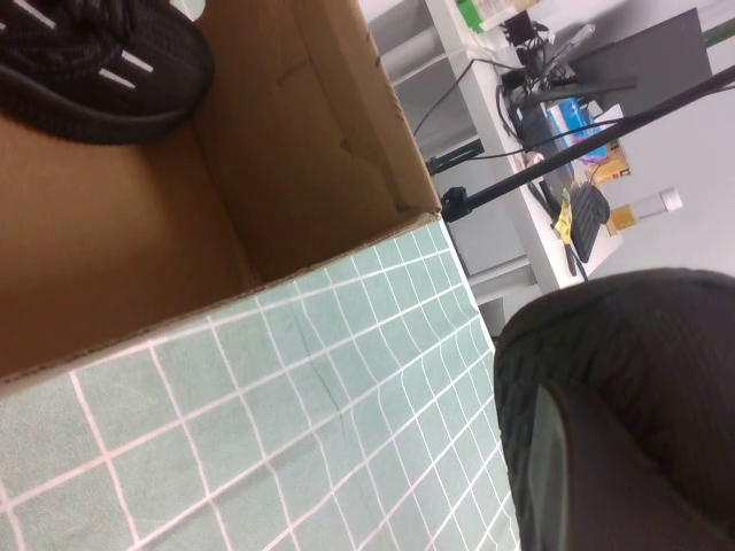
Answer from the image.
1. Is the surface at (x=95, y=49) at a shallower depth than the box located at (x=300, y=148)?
Yep.
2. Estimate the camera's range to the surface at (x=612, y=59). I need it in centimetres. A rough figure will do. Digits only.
178
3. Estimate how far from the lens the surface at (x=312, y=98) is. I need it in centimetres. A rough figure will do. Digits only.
36
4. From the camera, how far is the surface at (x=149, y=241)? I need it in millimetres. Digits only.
346
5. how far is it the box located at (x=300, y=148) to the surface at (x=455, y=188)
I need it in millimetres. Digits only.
568
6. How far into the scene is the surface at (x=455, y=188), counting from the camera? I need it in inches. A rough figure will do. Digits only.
36
